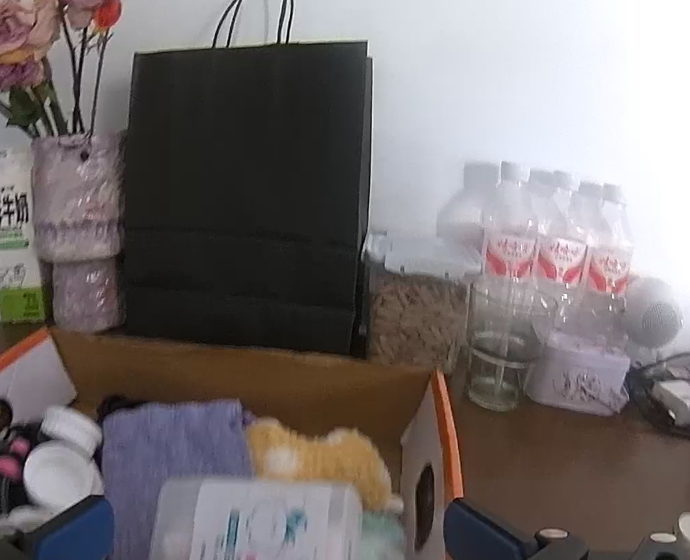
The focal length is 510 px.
closer one (the spot at 18,301, the spot at 196,526): The spot at 196,526
the spot at 418,10 distance to camera: 52.7 centimeters
the spot at 256,371 vs the spot at 478,140 closest: The spot at 256,371
the spot at 509,191 depth from viewpoint: 53.5 centimeters
